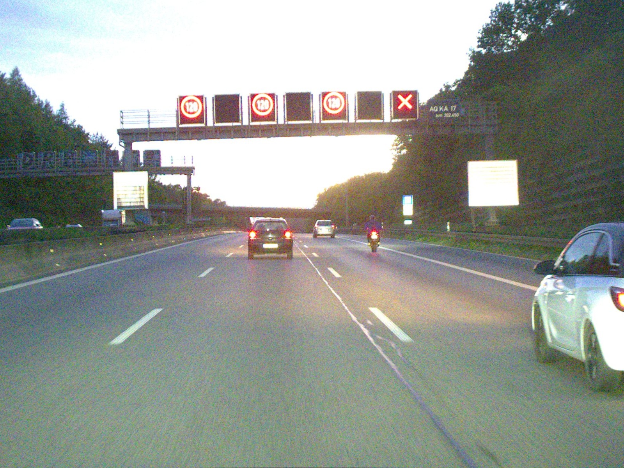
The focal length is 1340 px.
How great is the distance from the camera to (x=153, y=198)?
71.2 metres

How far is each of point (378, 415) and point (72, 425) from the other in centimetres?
233

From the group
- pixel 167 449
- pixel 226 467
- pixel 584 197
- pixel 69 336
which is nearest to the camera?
pixel 226 467

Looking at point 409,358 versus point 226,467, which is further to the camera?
point 409,358

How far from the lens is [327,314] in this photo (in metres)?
20.5

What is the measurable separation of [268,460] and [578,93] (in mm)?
64726

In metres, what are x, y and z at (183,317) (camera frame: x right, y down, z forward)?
(-1.93, 1.25, 20.14)

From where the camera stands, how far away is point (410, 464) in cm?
832

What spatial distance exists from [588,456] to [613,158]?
5175cm

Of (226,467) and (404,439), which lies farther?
(404,439)

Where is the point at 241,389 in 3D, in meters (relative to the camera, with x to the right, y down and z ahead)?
(-0.63, 1.39, 11.99)

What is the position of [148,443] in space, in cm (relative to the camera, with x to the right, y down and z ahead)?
(-110, 140, 899)

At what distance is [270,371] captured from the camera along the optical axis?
43.3 ft

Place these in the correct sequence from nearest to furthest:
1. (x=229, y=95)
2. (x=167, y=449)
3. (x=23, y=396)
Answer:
(x=167, y=449) < (x=23, y=396) < (x=229, y=95)

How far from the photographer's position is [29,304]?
23.2m

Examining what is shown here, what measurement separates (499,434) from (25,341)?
8.30 metres

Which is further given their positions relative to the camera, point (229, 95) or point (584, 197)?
point (229, 95)

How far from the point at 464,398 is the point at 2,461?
4.40 m

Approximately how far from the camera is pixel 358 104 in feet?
233

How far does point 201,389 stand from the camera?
467 inches

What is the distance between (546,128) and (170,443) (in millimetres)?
69490

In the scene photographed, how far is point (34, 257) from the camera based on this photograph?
109 feet

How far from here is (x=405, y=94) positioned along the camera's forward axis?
71231mm
